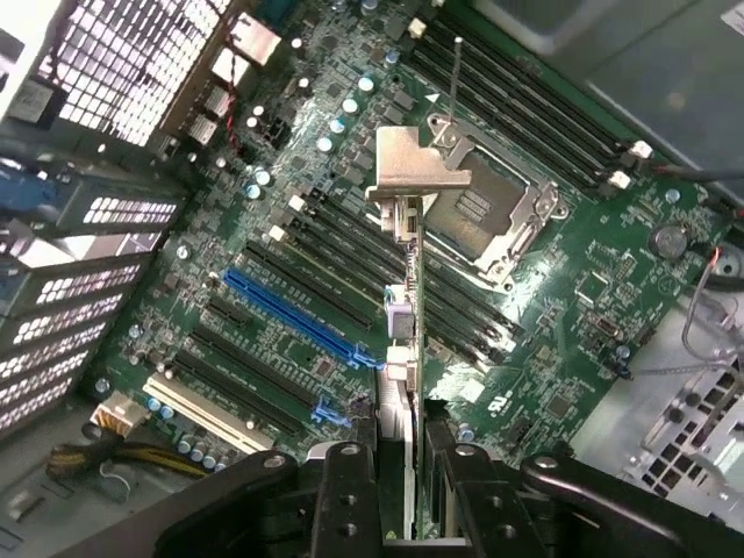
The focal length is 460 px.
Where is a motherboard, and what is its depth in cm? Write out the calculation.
Pixel: (251, 343)
Endpoints: (180, 136), (598, 402)
Apparent size = sqrt((598 - 180)^2 + (402 - 136)^2) = 495 px
Physical size ≈ 30.3 cm
Distance = focal length * physical size / apparent size = 460 * 30.3 / 495 = 28.2 cm
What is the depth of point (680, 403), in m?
0.309
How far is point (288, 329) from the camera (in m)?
0.283
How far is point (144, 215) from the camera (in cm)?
23.0
